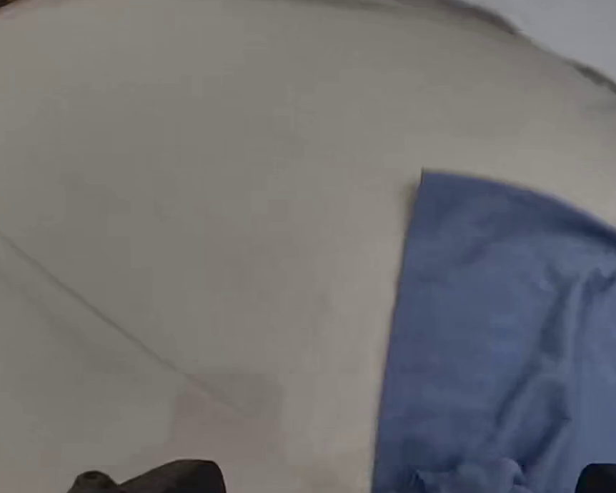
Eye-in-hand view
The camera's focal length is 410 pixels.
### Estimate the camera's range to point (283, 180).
307 mm.

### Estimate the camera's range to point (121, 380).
193 mm.

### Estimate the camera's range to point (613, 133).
571 mm.

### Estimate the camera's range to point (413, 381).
215 mm.

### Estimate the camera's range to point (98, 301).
220 mm.

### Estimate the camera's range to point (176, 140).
320 mm.

